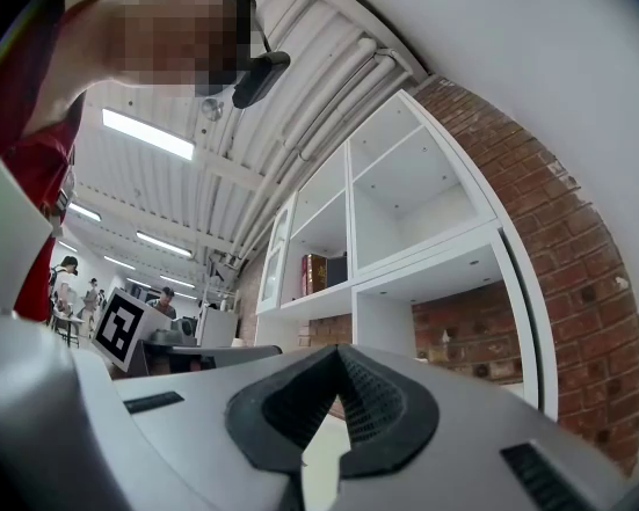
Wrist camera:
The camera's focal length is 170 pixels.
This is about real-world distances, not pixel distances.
The distance separating point (x=227, y=311) and point (x=347, y=334) is roughly 9 ft.
The distance separating point (x=193, y=234) and point (x=254, y=231) is roughly 6 ft.
The distance separating point (x=436, y=318) and point (x=259, y=139) is roughly 7 ft.
Point (x=227, y=311) lies at roughly 9 ft from the camera.
